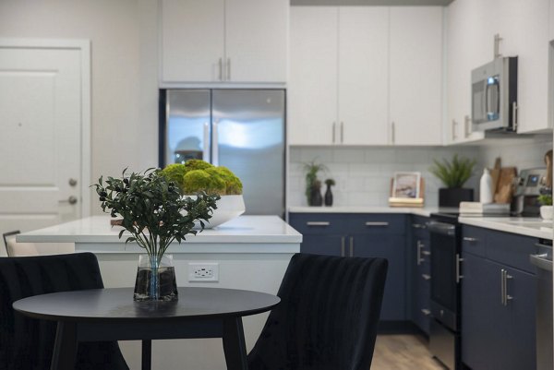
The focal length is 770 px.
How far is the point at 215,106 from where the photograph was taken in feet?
17.8

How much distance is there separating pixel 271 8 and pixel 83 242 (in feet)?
10.0

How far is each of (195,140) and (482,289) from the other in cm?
236

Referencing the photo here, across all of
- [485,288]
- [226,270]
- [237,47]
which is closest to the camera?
[226,270]

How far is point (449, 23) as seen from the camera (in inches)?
225

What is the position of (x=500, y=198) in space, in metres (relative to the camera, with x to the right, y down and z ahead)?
(1.47, 0.09, 5.07)

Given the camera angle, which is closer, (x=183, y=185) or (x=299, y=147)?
(x=183, y=185)

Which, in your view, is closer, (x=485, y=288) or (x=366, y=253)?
(x=485, y=288)

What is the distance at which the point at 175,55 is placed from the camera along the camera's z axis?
548cm

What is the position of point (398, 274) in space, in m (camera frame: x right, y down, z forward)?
(0.87, 0.64, 5.56)

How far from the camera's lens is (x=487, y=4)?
187 inches

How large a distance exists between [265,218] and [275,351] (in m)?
1.70

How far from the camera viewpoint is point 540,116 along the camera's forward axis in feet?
13.0

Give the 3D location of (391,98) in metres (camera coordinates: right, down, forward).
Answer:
(0.86, -0.65, 5.80)

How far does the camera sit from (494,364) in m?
3.71

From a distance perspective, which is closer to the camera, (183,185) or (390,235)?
(183,185)

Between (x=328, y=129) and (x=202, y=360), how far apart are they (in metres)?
3.12

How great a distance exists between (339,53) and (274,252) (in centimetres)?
317

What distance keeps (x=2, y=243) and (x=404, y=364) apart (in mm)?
3194

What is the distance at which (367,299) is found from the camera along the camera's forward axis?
2129mm

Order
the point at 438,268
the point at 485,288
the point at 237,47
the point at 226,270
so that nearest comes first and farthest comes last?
the point at 226,270 → the point at 485,288 → the point at 438,268 → the point at 237,47

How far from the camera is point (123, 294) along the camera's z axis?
87.7 inches

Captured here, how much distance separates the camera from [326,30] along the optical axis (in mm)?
5773
